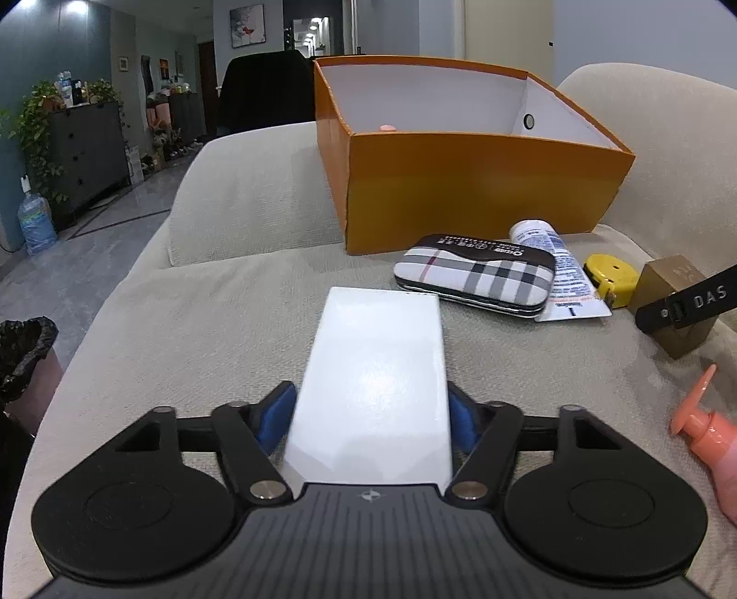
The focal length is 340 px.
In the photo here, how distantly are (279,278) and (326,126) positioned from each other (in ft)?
0.526

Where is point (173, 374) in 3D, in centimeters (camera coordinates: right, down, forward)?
(-10.9, 3.5, 16.2)

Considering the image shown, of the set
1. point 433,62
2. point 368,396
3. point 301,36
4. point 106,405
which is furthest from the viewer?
point 301,36

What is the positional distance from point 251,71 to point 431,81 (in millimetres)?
1807

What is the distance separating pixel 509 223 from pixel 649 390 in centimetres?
19.9

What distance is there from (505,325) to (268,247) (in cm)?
24.7

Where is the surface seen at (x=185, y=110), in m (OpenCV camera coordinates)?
(-2.954, -3.079, 4.165)

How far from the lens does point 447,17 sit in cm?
135.4

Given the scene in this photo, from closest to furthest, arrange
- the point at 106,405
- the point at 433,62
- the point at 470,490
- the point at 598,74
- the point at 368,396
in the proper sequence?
the point at 470,490 → the point at 368,396 → the point at 106,405 → the point at 433,62 → the point at 598,74

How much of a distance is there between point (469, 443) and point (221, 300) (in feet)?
0.621

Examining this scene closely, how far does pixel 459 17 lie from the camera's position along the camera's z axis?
4.428 ft

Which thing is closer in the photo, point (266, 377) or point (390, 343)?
point (390, 343)

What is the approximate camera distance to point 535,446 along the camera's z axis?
0.086m

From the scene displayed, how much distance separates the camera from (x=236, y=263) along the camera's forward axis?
27.4 cm

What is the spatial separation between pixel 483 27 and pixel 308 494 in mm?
2193

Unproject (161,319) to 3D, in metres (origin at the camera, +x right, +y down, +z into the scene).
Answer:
(-0.146, 0.007, 0.205)

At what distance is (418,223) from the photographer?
27.7 centimetres

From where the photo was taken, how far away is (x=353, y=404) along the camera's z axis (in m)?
0.116

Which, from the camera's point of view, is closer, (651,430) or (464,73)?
(651,430)

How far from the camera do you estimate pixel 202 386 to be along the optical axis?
15.7cm

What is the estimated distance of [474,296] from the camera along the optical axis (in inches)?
7.81

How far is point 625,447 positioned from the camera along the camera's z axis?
0.064m

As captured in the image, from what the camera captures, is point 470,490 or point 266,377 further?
point 266,377
